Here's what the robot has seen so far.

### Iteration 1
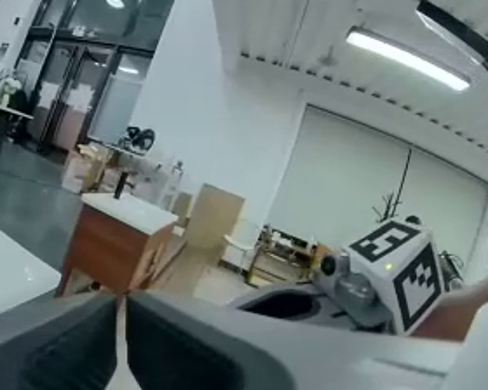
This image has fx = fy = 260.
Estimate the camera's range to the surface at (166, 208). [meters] 3.54
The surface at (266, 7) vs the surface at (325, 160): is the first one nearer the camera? Yes.
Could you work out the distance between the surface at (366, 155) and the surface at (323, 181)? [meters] 0.76
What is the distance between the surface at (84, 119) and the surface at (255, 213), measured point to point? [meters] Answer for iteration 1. 3.44
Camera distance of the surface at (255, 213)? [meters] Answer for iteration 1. 3.91

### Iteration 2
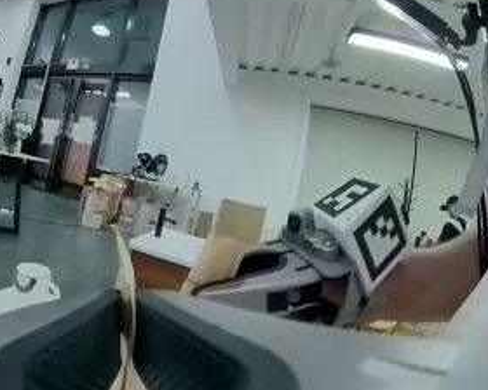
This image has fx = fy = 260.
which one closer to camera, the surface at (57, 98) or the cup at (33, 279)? cup at (33, 279)
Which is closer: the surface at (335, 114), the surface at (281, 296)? surface at (281, 296)
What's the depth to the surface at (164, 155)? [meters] 3.46
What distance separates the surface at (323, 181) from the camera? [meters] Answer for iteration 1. 4.03
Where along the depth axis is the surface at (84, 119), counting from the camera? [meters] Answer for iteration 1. 4.07
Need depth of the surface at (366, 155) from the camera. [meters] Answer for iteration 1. 4.05
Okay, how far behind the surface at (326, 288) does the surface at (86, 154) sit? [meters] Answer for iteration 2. 3.97
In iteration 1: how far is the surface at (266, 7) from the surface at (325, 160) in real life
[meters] 2.25
